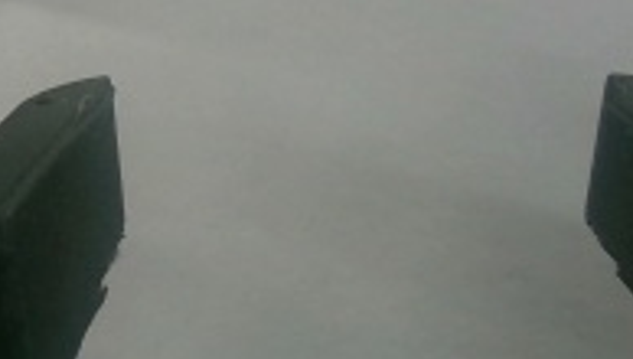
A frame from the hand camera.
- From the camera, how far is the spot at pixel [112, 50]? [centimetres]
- 14.9 cm.
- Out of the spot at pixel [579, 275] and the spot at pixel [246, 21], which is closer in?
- The spot at pixel [579, 275].
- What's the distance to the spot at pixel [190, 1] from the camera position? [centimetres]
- 15.1 cm.
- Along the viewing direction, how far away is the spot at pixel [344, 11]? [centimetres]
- 14.5 cm.
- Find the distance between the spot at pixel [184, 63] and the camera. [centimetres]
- 14.5 cm.
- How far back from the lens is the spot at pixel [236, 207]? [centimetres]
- 13.3 cm.
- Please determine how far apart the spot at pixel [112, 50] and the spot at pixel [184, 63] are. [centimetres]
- 1.7 cm.
